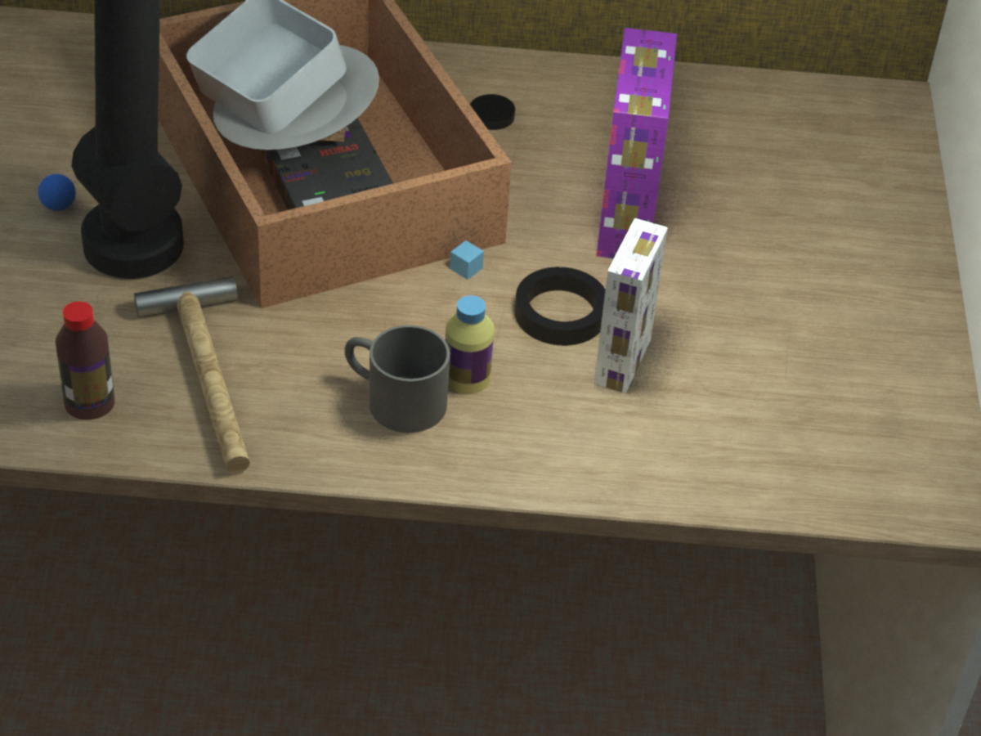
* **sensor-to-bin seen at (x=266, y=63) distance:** 2.35 m.
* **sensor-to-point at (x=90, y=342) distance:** 1.99 m.
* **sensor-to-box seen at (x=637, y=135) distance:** 2.15 m.
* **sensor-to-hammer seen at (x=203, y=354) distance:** 2.09 m.
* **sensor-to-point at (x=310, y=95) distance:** 2.30 m.
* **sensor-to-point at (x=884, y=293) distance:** 2.26 m.
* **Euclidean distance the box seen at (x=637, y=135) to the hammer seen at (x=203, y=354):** 0.53 m.
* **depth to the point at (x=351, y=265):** 2.20 m.
